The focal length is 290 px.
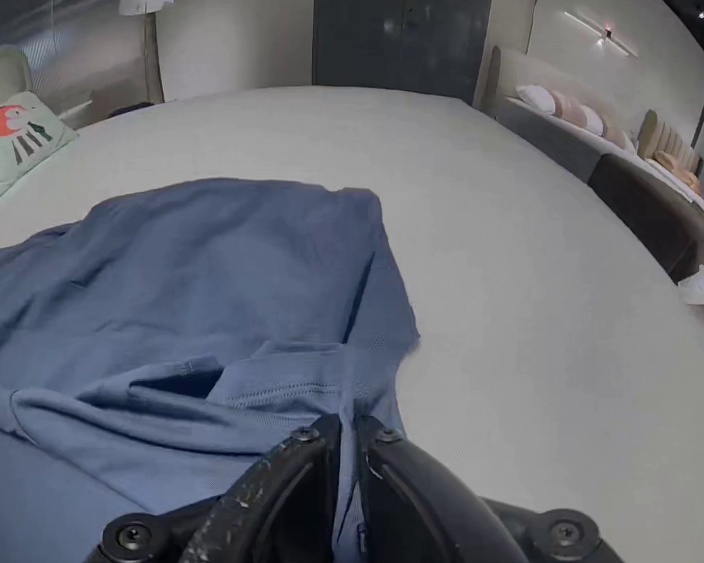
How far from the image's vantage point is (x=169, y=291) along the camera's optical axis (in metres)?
0.151

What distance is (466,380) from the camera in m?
0.140

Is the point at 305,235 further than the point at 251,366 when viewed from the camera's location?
Yes

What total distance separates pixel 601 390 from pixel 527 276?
10.4cm

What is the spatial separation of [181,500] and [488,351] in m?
0.172

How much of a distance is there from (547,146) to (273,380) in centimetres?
208.0

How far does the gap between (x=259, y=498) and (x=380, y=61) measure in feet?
8.947

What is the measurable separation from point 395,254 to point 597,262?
0.226 m

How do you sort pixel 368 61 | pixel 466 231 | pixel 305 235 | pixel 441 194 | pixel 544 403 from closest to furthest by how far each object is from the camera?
pixel 544 403 < pixel 305 235 < pixel 466 231 < pixel 441 194 < pixel 368 61

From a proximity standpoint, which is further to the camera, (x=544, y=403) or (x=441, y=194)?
(x=441, y=194)

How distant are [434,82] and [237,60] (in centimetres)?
167.9

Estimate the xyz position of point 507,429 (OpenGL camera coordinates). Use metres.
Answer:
(0.079, -0.074, -0.121)

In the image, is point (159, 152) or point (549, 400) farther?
point (159, 152)

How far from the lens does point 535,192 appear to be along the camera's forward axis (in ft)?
1.075

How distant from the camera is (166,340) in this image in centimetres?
13.1

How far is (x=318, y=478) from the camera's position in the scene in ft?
0.237

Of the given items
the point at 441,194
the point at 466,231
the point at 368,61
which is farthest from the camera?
the point at 368,61

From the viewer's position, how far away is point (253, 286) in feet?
0.518

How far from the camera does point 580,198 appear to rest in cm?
35.3

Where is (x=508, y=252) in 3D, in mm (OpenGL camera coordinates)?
(132, 26, -223)

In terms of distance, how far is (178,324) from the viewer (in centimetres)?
14.0

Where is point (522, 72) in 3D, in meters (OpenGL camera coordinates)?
(1.420, 1.796, -1.765)

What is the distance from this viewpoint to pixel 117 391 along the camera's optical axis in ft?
0.327
